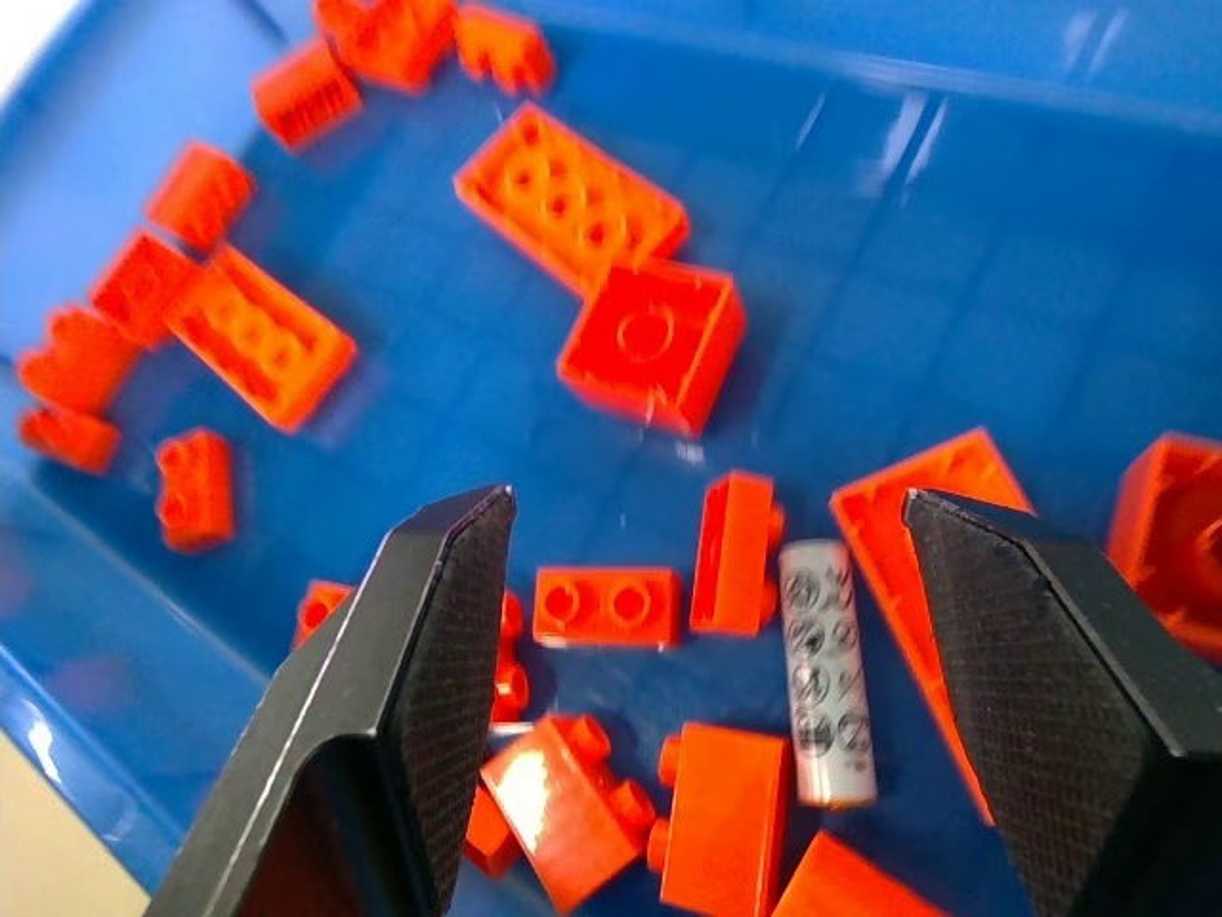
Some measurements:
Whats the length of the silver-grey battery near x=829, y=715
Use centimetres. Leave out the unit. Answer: 4.7
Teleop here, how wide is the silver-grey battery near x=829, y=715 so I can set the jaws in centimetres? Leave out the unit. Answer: 1.4
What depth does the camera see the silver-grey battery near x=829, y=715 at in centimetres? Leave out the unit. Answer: 13.6
